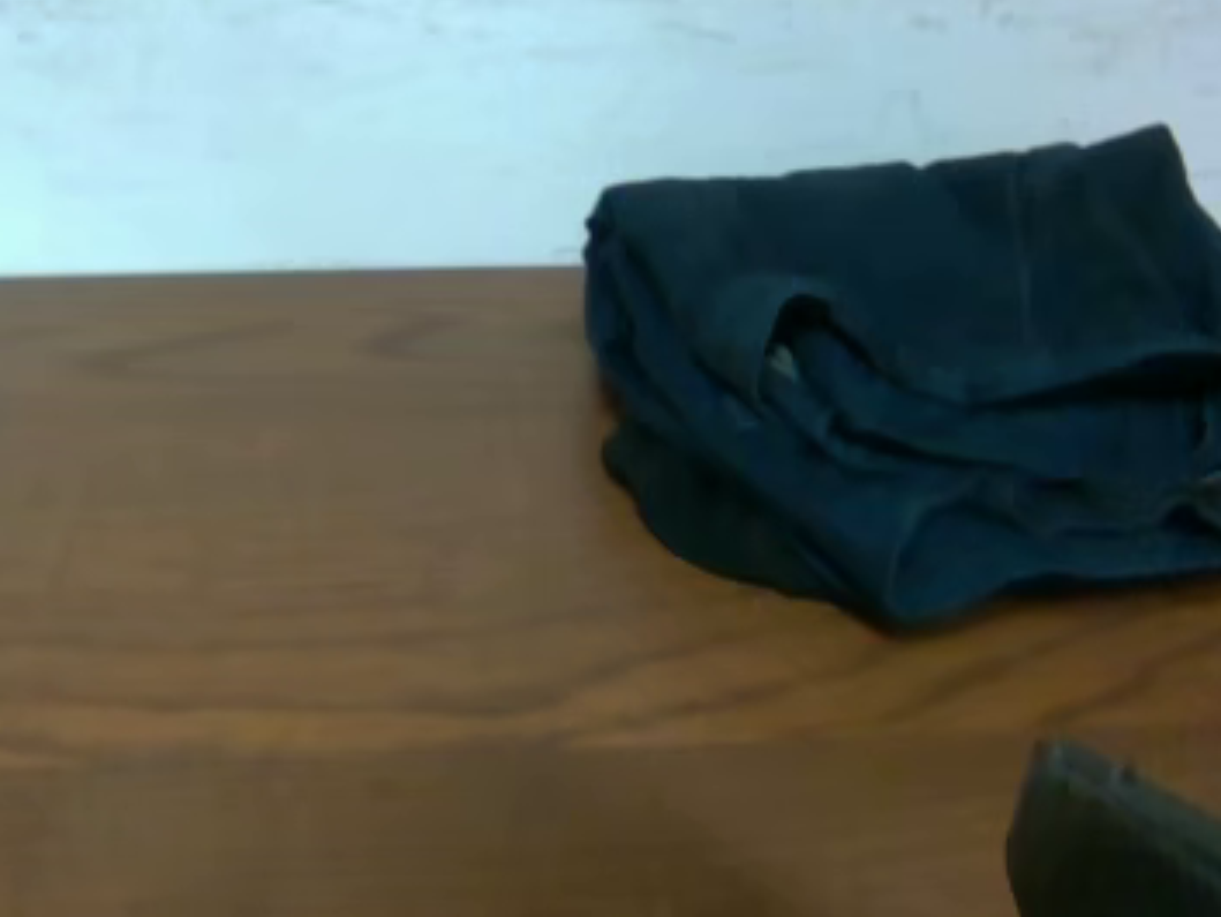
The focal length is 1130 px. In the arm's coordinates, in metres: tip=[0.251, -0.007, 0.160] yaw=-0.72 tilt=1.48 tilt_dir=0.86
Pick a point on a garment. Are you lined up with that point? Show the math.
Garment: pixel (970, 382)
Going straight down, the gripper lands: below the picture
Error right in the picture ≈ 0.175 m
Error up in the picture ≈ 0.285 m
Picture right, in the arm's axes = (cos(yaw), sin(yaw)) = (cos(-0.72), sin(-0.72)) = (0.752, -0.659)
Picture up, in the arm's axes = (-sin(yaw), cos(yaw)) = (0.659, 0.752)
Move = error right · picture right + error up · picture up = 0.175 · (0.752, -0.659) + 0.285 · (0.659, 0.752) = (0.319, 0.099) m
Goal = tip + move = (0.251, -0.007) + (0.319, 0.099) = (0.570, 0.092) m
Distance to move = √(0.319² + 0.099²) = 0.334 m
Lined up (within 0.02 m)? 0.334 ≥ 0.02, so no
